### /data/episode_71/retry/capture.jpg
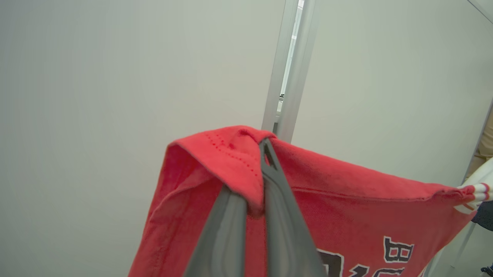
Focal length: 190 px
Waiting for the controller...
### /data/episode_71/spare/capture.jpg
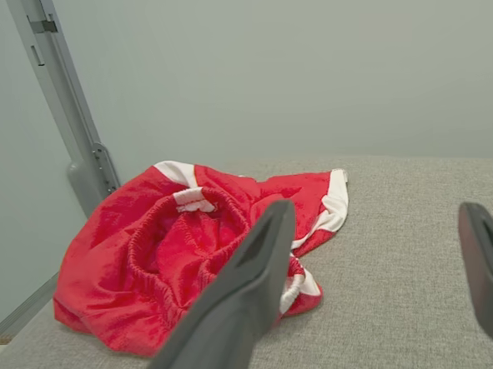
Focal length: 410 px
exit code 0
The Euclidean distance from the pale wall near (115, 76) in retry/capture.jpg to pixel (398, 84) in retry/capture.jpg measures 28.0 inches.
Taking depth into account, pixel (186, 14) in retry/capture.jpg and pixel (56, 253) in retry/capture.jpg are 23.6 inches apart.
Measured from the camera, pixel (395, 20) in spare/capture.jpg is 25.5 inches away.
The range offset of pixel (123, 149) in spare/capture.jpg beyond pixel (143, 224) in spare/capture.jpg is 26.6 inches.
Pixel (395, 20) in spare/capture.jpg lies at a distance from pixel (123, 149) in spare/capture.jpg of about 25.4 inches.
